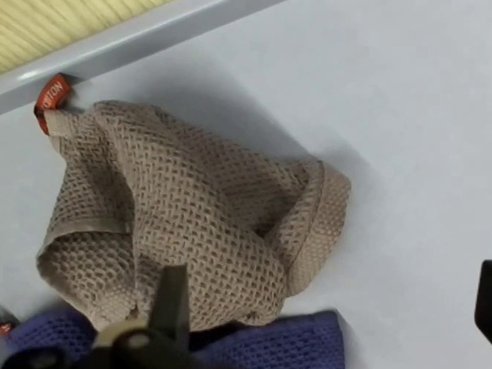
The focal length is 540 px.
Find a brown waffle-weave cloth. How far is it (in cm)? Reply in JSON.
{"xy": [172, 198], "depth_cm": 25.8}
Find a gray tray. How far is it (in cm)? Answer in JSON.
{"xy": [363, 64], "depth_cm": 29.3}
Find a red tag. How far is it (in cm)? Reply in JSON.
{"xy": [52, 97], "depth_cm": 32.3}
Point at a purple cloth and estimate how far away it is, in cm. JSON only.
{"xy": [288, 353], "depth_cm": 33.1}
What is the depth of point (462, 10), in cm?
27.7
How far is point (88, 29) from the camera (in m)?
0.32
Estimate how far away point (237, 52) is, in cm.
30.6
